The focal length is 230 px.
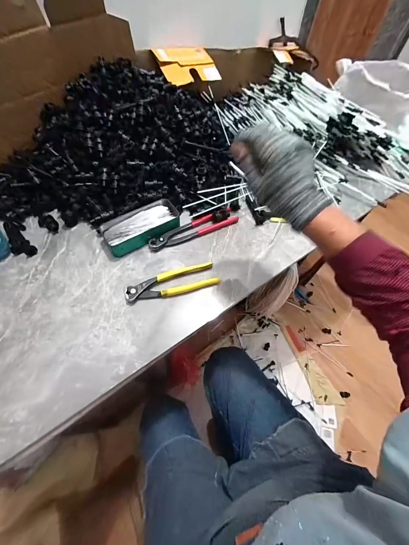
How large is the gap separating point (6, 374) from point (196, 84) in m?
0.770

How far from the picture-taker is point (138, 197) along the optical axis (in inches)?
18.89

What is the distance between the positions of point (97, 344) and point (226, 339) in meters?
0.854

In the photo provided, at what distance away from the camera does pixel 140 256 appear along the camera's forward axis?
18.00 inches

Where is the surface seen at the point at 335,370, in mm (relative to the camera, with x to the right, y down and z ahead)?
(635, 475, 1116)

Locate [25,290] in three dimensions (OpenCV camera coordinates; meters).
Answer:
(-0.324, 0.032, 0.415)

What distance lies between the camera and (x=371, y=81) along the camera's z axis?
2.498 feet

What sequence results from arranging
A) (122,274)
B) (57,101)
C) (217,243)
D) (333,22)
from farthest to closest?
1. (333,22)
2. (57,101)
3. (217,243)
4. (122,274)

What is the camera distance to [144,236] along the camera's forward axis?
1.523 feet

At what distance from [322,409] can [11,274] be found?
3.969 feet

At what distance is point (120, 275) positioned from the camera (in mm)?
435

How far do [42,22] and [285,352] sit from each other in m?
1.320

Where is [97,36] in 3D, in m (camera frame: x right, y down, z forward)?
(-0.237, -0.525, 0.510)

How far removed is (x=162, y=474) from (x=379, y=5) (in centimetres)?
234.8

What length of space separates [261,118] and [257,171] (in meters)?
0.443

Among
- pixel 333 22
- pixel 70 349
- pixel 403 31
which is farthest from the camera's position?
pixel 333 22

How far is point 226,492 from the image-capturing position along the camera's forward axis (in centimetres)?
43.7

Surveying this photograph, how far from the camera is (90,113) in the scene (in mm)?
500

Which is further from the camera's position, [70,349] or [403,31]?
[403,31]

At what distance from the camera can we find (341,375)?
43.25 inches

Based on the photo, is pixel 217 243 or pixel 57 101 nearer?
pixel 217 243

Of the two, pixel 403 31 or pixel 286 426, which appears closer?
pixel 286 426

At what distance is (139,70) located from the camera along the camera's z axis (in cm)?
52.8
